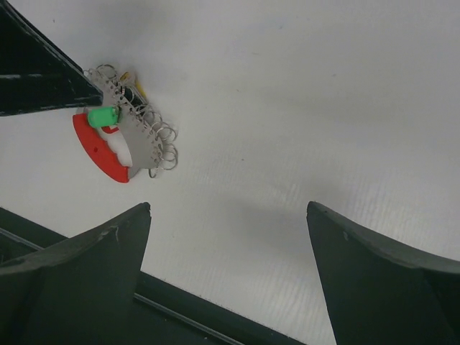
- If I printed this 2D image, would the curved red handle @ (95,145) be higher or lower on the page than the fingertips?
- higher
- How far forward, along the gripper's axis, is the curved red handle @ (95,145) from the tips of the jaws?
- roughly 16.5 centimeters
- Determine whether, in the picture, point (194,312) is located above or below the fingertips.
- below
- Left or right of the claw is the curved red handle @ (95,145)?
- left
